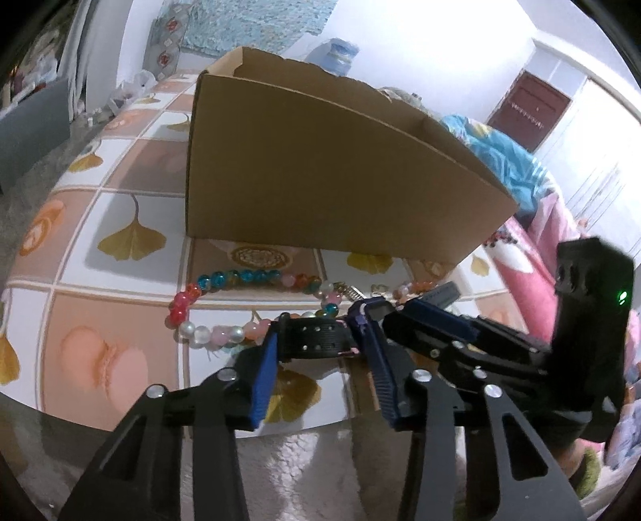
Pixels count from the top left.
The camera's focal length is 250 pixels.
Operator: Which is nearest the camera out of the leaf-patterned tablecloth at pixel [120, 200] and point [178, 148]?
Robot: The leaf-patterned tablecloth at pixel [120, 200], I think.
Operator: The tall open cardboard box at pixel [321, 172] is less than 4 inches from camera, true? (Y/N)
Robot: N.
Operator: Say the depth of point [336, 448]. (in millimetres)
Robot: Estimated at 121 millimetres.
